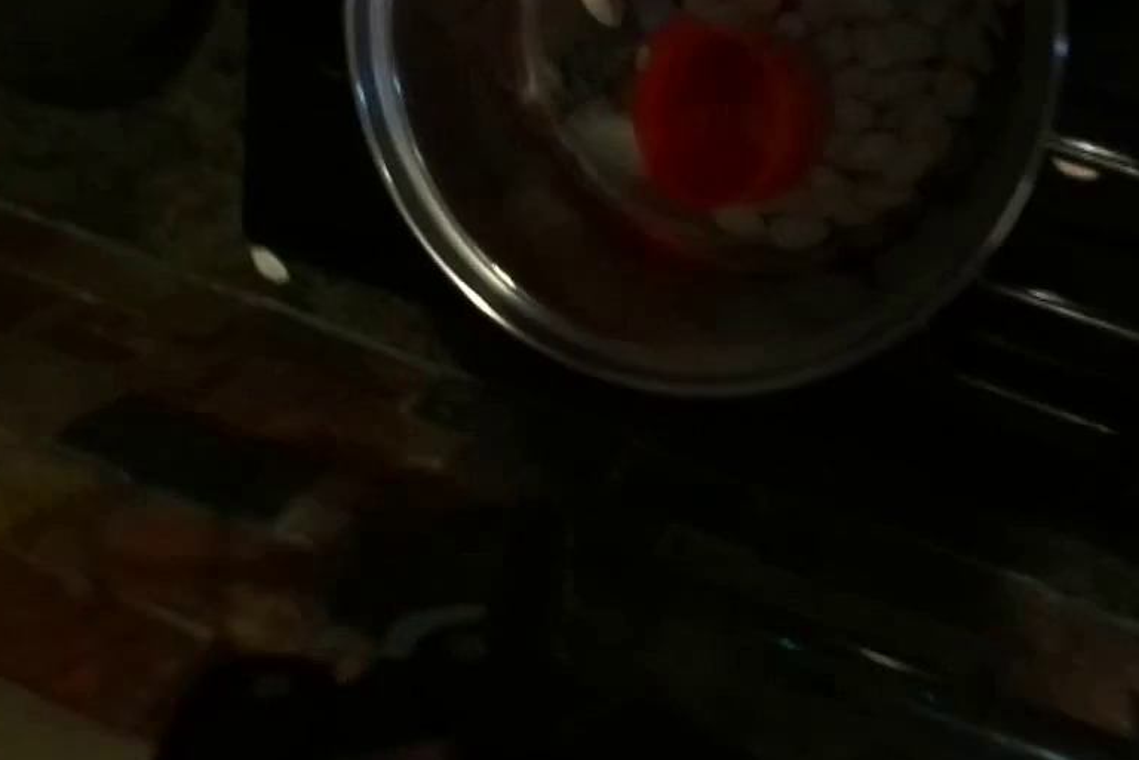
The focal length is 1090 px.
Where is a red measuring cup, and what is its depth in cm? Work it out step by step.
Position in the image: (728, 115)
Edge pixels: (632, 102), (816, 141)
Apparent size = √((816 - 632)² + (141 - 102)²) = 188 px
Actual size ≈ 5.8 cm
Depth = focal length · actual size / apparent size = 1090 · 5.8 / 188 = 33.6 cm
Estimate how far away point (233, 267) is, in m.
0.534
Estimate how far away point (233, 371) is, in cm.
48.4
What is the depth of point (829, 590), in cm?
44.9
